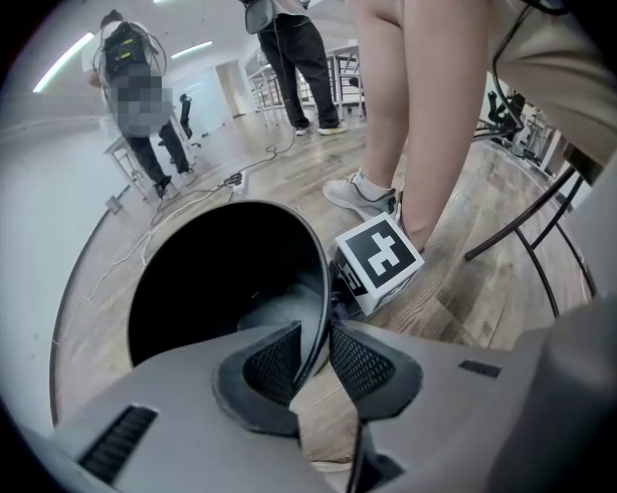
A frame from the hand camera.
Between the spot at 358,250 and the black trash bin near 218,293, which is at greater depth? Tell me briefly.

Probably the black trash bin near 218,293.

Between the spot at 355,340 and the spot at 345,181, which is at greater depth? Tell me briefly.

Probably the spot at 345,181.

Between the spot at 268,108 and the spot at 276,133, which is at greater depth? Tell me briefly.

Probably the spot at 268,108.

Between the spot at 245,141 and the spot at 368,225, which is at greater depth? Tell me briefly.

Probably the spot at 245,141.

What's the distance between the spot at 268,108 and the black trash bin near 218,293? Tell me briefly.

~486 centimetres

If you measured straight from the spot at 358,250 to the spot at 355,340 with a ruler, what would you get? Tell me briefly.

Roughly 8 centimetres in a straight line.

